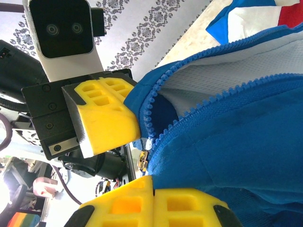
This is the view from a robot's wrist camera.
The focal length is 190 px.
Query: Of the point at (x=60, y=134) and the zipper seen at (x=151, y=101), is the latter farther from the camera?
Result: No.
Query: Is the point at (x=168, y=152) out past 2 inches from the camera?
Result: Yes.
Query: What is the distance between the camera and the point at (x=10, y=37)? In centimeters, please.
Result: Roughly 53.3 centimeters.
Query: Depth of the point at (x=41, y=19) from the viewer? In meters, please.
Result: Roughly 0.135 meters.
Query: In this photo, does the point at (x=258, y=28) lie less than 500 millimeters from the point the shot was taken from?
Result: Yes.
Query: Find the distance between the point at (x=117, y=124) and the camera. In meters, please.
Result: Roughly 0.111 meters.
